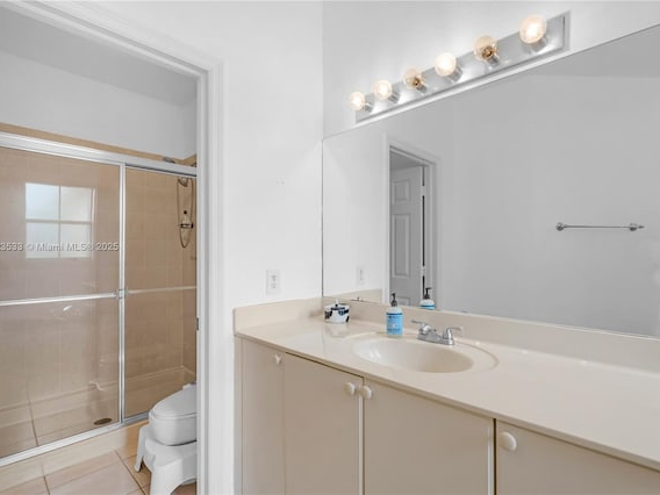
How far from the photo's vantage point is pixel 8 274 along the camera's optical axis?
7.35ft

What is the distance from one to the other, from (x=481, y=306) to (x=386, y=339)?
0.40 meters

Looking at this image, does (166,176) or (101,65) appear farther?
(166,176)

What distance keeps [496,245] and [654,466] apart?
0.87m

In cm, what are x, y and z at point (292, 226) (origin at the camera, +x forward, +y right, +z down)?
(182, -19, -11)

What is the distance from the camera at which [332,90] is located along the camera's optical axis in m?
1.91

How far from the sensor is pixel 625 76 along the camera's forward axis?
107cm

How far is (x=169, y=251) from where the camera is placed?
2974 mm

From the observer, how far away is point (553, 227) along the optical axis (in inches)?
48.2

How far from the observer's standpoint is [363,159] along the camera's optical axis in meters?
1.83

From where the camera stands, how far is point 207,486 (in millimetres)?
1514

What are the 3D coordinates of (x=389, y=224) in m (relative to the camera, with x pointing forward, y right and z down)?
(1.70, 0.29, -0.11)

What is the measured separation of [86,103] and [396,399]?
281 cm

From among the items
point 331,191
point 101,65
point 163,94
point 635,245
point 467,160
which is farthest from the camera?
point 163,94

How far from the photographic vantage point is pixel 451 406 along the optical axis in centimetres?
87

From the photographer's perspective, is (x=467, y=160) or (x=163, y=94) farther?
(x=163, y=94)

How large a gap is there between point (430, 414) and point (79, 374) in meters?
2.55

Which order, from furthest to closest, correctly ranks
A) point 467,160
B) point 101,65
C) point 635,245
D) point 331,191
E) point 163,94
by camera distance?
point 163,94 > point 101,65 > point 331,191 > point 467,160 > point 635,245

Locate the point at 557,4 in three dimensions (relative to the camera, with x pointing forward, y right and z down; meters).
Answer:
(1.16, 0.76, -0.81)

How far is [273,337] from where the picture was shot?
145 centimetres

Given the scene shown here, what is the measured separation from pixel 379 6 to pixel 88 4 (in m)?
1.19

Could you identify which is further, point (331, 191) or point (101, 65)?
point (101, 65)

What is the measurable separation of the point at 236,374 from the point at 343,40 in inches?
68.1
